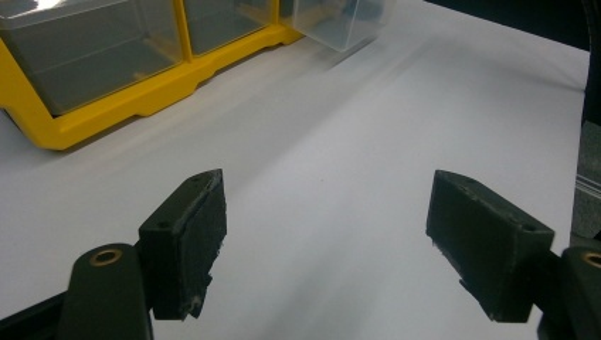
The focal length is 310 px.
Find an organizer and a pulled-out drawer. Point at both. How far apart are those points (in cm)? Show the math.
Organizer: pixel (141, 91), depth ~ 25.4 cm
Pulled-out drawer: pixel (340, 21), depth ~ 32.4 cm
Gap across the image ~ 19.8 cm
Depth gap = 32.4 - 25.4 = 7.0 cm
Straight-line distance = sqrt(gap across the image**2 + depth gap**2) = sqrt(19.8**2 + 7.0**2) = 21.0 cm
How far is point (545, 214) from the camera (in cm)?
23.9
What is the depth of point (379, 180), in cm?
24.6
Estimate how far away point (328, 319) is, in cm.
17.3
